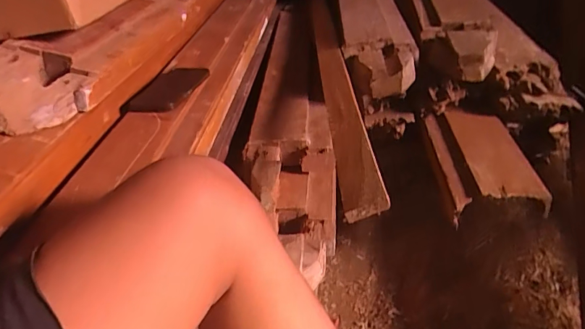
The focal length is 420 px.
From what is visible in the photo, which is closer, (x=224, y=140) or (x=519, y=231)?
(x=224, y=140)

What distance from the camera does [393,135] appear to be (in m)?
0.824

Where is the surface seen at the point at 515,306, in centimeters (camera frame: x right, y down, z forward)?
(35.9, 22.9, 68.2)

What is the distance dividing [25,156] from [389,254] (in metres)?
0.609

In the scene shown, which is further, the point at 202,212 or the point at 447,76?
the point at 447,76

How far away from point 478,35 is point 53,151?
2.268 ft

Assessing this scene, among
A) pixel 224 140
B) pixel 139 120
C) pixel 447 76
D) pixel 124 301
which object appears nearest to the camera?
pixel 124 301

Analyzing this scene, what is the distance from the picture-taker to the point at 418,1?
3.503 feet

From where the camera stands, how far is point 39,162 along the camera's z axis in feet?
1.453

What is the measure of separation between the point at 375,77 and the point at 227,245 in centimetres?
45.4

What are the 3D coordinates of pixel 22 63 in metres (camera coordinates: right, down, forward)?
(-0.349, -0.130, 0.546)

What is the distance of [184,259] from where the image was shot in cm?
31.3

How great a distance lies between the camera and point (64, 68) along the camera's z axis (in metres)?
0.545

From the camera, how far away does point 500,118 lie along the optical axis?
793 millimetres

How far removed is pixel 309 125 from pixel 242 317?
0.405 m

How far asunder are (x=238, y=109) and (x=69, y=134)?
0.328m

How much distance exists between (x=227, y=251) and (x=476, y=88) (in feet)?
2.093

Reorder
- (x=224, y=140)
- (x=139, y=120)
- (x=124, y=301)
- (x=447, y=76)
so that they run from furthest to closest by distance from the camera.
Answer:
(x=447, y=76)
(x=224, y=140)
(x=139, y=120)
(x=124, y=301)

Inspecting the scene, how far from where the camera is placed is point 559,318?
0.662 m

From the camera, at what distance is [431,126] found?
0.815m

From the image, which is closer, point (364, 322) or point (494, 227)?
point (364, 322)

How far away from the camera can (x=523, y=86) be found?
77.2 centimetres

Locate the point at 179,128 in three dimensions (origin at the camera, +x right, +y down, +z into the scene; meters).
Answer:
(-0.160, -0.051, 0.601)
